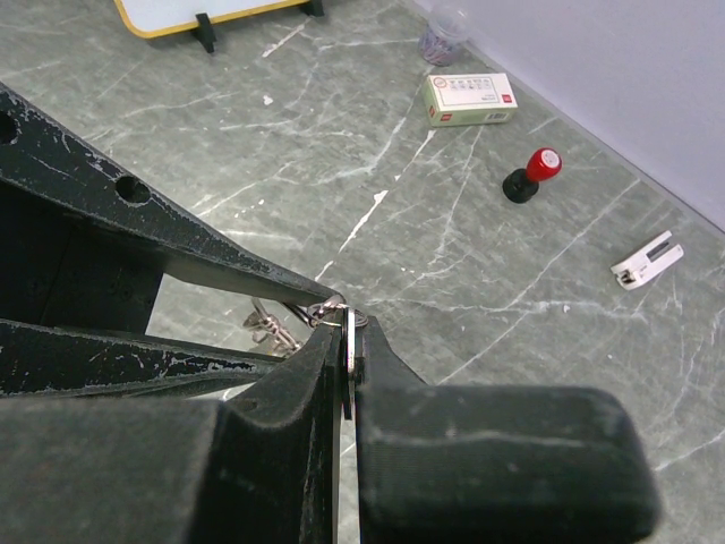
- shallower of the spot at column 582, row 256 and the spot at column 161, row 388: spot at column 161, row 388
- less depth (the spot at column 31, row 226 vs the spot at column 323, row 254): spot at column 31, row 226
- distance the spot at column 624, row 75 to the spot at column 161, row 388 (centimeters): 65.8
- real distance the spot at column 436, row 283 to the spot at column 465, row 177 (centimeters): 15.1
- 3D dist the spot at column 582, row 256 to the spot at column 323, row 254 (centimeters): 33.3
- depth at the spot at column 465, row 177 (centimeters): 56.3
